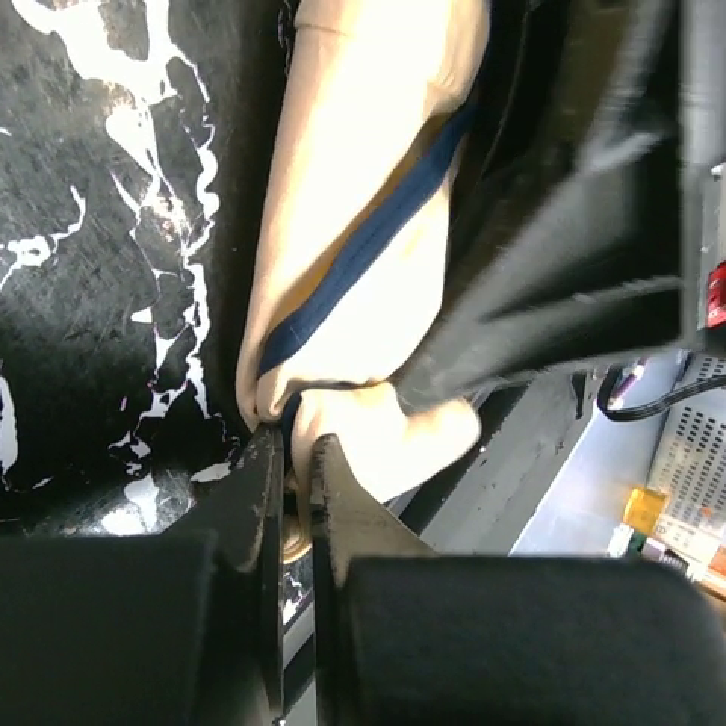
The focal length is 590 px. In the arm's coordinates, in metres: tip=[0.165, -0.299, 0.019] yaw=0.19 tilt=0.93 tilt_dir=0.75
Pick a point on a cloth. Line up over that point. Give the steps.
Cloth: at (380, 71)
Spot straight below the gripper: (269, 429)
Error right in the picture ≈ 0.011 m
Error up in the picture ≈ 0.085 m
Picture right, in the arm's axes = (cos(yaw), sin(yaw)) = (cos(0.19), sin(0.19)) = (0.982, 0.189)
Picture up, in the arm's axes = (-sin(yaw), cos(yaw)) = (-0.189, 0.982)
Move = error right * picture right + error up * picture up = 0.011 * (0.982, 0.189) + 0.085 * (-0.189, 0.982) = (-0.005, 0.086) m
Target = tip + move = (0.165, -0.299) + (-0.005, 0.086) = (0.160, -0.213) m
Distance to move = sqrt((-0.005)^2 + 0.086^2) = 0.086 m
Lined up to begin with (within 0.02 m)? 0.086 >= 0.02, so no
